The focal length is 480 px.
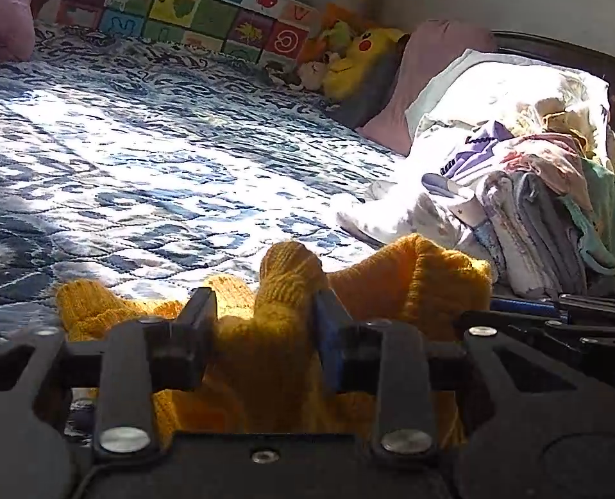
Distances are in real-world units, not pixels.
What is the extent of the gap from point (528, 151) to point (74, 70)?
1091mm

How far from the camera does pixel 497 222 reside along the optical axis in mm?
686

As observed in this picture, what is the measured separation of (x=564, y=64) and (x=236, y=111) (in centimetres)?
100.6

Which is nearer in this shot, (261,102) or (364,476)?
(364,476)

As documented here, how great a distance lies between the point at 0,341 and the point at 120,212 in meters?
0.25

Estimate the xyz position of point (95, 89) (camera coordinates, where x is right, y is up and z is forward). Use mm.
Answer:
(-482, 357, 967)

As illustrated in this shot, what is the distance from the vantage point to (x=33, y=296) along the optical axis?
31.4cm

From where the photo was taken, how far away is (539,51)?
4.263 ft

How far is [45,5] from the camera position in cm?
132.7

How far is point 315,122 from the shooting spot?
1.54m

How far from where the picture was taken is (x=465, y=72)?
1.20 m

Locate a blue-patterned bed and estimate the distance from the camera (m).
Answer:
(109, 163), 0.616 m

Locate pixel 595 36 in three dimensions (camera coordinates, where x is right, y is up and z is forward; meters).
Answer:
(0.936, 0.633, 1.206)

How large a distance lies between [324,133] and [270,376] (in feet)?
4.32

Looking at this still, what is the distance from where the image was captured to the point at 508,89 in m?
1.06

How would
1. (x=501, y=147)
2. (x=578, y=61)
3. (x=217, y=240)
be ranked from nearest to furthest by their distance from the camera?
(x=217, y=240), (x=501, y=147), (x=578, y=61)

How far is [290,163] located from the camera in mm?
961

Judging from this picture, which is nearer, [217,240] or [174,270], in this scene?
[174,270]
